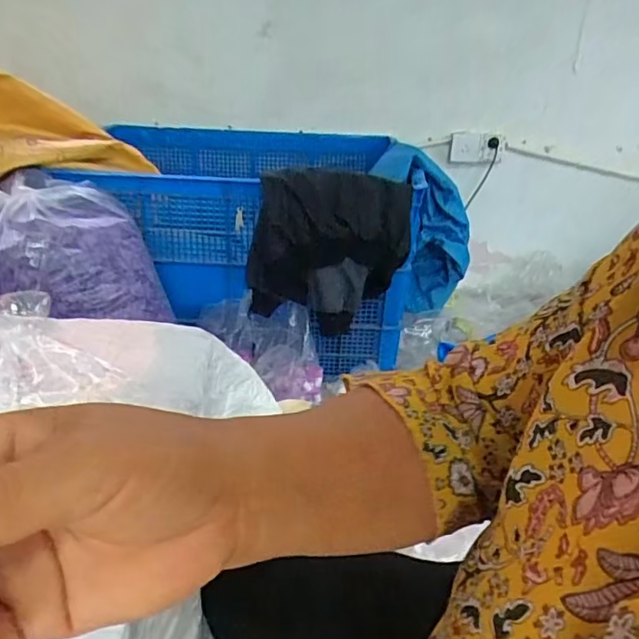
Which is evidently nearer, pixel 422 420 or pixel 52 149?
pixel 422 420

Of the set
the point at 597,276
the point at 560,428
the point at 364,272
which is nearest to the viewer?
the point at 560,428

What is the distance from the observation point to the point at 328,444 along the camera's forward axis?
27.3 cm

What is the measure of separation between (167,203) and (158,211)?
0.029 meters

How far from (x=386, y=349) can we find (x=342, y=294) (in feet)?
1.111

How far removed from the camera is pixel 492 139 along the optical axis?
69.72 inches

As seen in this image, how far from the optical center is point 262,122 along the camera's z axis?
7.111 ft

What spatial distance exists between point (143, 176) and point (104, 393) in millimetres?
826

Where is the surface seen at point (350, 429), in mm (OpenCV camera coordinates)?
(16, 58, 289)

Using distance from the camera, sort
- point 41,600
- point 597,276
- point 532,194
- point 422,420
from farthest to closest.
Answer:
point 532,194, point 422,420, point 597,276, point 41,600

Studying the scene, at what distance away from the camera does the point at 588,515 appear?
221 mm

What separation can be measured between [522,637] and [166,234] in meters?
1.193

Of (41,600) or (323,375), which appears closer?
(41,600)

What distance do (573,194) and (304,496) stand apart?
1.887m

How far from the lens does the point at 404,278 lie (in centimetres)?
140.1

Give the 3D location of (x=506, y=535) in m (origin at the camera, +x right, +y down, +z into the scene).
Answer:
(0.091, 0.106, 0.268)

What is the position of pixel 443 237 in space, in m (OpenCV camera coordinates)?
(0.353, -0.233, 1.567)

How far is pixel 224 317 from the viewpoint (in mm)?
1322

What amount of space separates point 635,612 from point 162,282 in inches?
46.72

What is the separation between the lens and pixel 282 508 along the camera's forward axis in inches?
9.22

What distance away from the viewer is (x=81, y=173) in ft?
3.827

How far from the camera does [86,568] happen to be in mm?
191

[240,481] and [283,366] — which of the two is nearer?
[240,481]
